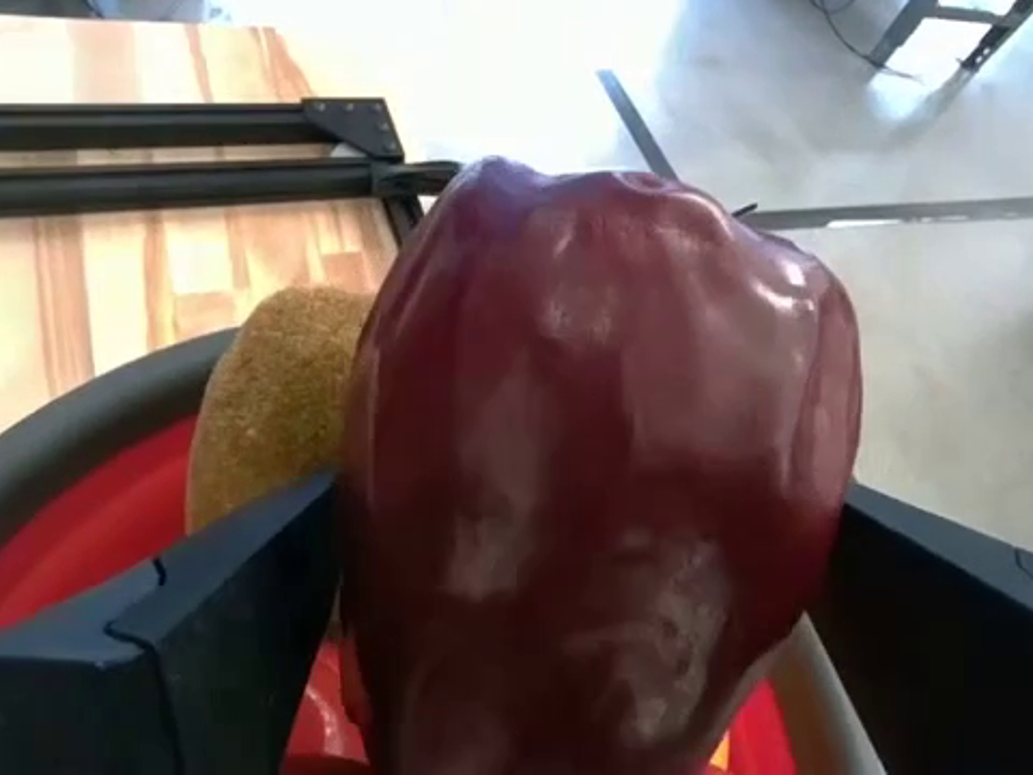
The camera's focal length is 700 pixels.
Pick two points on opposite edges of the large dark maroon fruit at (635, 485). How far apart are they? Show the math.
True span ≈ 6.2 cm
Edge pixels: (344, 455), (843, 507)
Span in the image = √((843 - 344)² + (507 - 455)²) = 502 px
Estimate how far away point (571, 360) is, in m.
0.076
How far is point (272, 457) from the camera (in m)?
0.114
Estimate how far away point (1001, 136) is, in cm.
280.0
